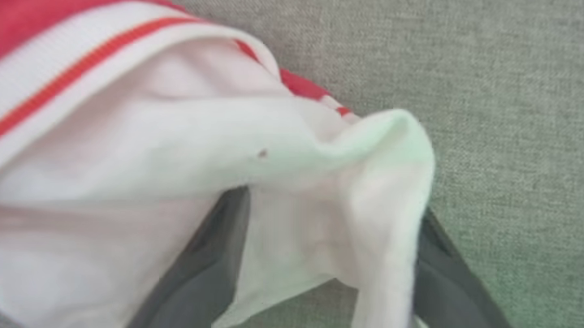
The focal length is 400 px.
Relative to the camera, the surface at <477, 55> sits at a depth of five inches.
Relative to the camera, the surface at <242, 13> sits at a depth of five inches.
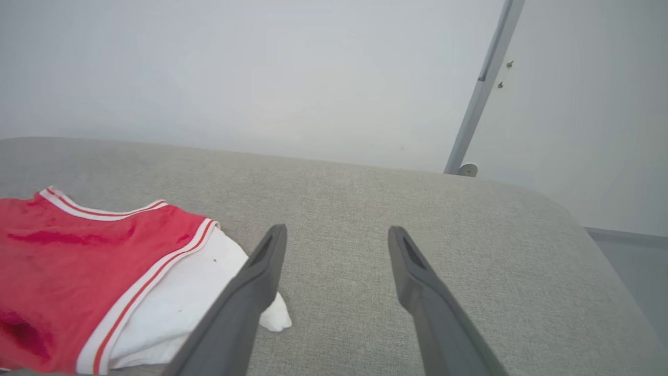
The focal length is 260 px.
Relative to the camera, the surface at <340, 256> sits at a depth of ten inches.
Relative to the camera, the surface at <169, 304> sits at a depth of seven inches.
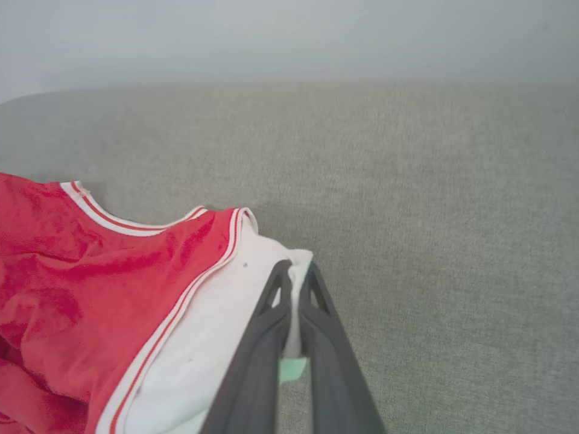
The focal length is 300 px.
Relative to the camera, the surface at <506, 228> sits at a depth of eight inches.
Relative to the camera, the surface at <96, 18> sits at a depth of seventeen inches.
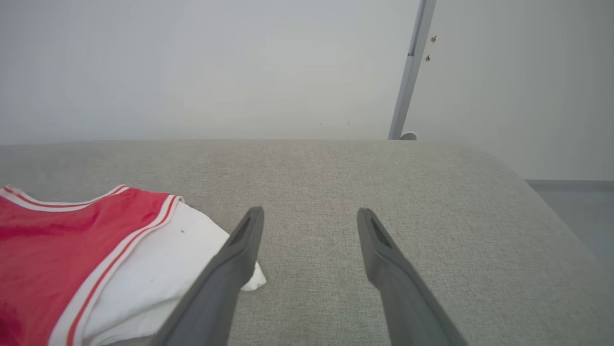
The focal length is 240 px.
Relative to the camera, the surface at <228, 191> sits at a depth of eleven inches.
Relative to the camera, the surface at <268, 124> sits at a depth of twenty-two inches.
